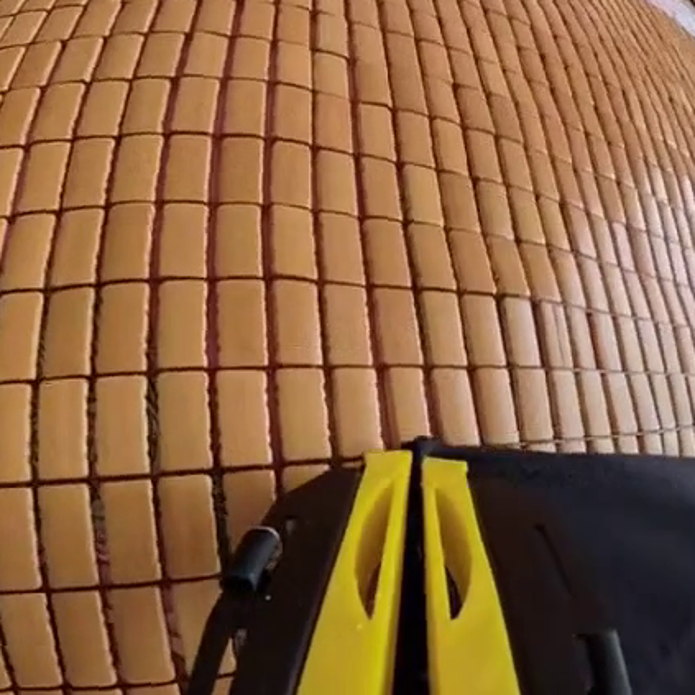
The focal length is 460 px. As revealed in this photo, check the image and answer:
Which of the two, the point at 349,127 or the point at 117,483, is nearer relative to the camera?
the point at 117,483

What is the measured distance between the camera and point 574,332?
298 mm

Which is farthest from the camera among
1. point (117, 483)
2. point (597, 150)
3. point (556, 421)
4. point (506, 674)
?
point (597, 150)

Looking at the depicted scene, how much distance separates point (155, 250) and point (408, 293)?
0.454 ft

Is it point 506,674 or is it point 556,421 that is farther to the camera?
point 556,421

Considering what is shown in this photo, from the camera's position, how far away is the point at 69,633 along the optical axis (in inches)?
6.44

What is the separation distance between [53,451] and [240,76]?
24.4cm

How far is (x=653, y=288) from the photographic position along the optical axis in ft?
1.140

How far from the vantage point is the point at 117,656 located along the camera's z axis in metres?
0.166

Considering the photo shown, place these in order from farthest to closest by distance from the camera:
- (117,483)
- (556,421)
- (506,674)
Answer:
(556,421), (117,483), (506,674)

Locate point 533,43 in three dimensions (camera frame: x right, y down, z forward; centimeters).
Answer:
(17.1, -31.9, 40.2)

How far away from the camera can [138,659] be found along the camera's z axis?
167 mm

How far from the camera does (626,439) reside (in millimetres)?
285

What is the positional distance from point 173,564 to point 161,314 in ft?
0.381

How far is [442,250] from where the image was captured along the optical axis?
283 mm

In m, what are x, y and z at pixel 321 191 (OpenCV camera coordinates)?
(-0.017, -0.092, 0.270)

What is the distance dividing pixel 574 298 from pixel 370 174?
16.4cm

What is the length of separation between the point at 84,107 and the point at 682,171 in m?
0.562

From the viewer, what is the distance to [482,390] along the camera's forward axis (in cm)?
25.9

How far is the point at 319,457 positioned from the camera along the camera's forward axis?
0.217 metres

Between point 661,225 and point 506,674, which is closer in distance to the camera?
point 506,674

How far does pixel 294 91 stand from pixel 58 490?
0.266m

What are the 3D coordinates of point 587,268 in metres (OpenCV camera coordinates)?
(0.178, -0.066, 0.323)
